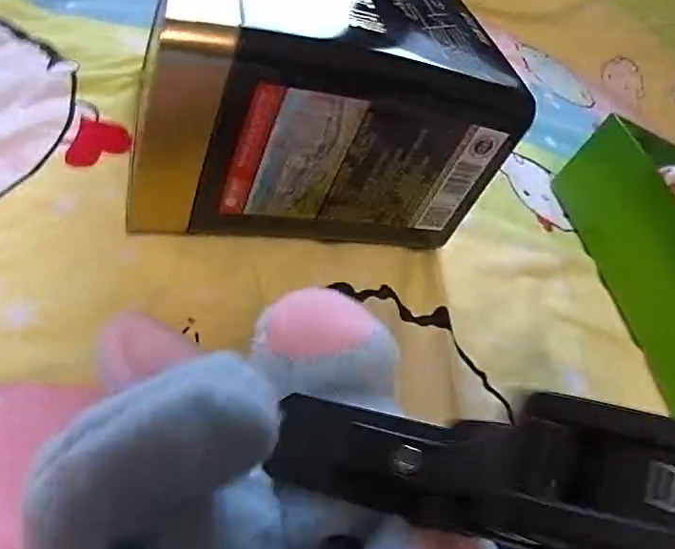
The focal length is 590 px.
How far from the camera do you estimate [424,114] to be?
0.210m

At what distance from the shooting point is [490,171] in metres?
0.238

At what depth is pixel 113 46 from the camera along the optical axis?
0.984 ft

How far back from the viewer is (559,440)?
2.54 inches

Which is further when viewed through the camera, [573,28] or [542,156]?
[573,28]

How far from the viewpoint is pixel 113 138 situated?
257mm

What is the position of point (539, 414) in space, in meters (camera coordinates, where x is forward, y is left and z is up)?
(0.066, -0.024, -0.017)

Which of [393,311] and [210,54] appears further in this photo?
[393,311]

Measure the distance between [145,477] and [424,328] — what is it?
0.569ft

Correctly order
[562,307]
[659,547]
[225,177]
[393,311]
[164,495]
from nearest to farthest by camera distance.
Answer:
1. [659,547]
2. [164,495]
3. [225,177]
4. [393,311]
5. [562,307]

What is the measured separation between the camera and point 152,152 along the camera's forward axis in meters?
0.196

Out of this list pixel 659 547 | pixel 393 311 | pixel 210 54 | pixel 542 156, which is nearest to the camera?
pixel 659 547

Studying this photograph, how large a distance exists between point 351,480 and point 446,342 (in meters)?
0.151

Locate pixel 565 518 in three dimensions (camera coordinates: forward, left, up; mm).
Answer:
(60, -26, -28)

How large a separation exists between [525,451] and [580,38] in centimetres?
69.0

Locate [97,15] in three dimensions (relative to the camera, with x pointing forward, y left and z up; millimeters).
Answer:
(312, 150, 160)

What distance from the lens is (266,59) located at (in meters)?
0.180

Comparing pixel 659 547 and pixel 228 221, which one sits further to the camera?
pixel 228 221

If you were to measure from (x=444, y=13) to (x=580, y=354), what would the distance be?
0.183 meters

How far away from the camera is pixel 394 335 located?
23.8 centimetres

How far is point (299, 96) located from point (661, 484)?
0.168 m

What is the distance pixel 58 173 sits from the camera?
23.1 cm

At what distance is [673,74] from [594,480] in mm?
798
